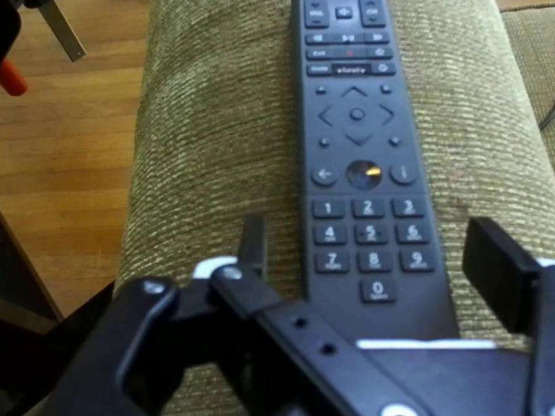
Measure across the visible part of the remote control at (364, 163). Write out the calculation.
Physical size: about 4.4 cm
Endpoints: (301, 176), (419, 153)
Size in the image = sqrt((419 - 301)^2 + (176 - 153)^2) = 120 px
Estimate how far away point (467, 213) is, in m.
0.19
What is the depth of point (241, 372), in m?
0.11
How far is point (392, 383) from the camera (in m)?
0.07
